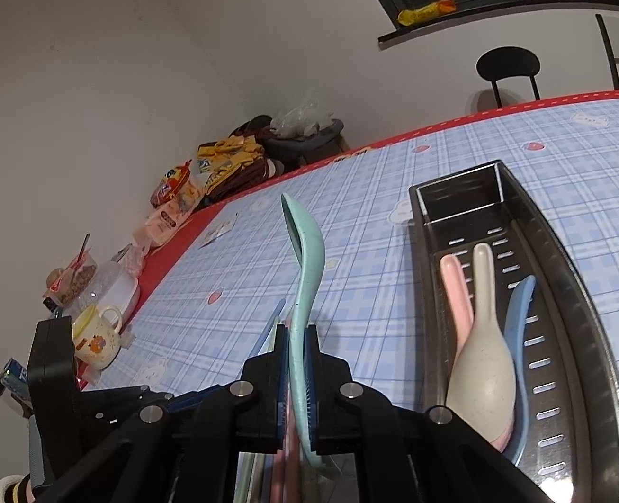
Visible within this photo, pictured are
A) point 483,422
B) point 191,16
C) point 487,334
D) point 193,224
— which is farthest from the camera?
point 191,16

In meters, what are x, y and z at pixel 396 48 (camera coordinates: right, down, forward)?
(0.356, -0.809, 0.918)

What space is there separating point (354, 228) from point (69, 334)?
297 mm

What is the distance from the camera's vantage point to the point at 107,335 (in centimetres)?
38.9

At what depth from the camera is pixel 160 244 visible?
781 mm

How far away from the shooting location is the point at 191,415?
70mm

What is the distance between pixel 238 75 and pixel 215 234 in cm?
105.0

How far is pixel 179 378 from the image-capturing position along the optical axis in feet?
0.906

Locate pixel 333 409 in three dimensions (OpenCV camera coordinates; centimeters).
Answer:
(0.7, 4.5, 7.5)

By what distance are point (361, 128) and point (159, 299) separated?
1089 millimetres

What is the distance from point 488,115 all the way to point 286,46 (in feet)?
3.357

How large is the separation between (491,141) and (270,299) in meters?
0.357

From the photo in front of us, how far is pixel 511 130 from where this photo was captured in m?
0.319

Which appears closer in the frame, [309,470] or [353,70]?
[309,470]

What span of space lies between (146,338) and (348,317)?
0.333 m

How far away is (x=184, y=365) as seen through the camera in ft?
0.952

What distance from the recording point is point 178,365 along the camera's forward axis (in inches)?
11.65

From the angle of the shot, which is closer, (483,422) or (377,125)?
(483,422)

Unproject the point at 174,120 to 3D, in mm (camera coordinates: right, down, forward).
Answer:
(-536, -536, 1003)

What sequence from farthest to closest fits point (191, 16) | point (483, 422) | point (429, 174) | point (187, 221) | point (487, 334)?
point (191, 16) → point (187, 221) → point (429, 174) → point (487, 334) → point (483, 422)

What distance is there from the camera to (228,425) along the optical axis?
63 millimetres

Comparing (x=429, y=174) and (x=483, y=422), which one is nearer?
(x=483, y=422)

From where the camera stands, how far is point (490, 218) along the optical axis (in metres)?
0.230
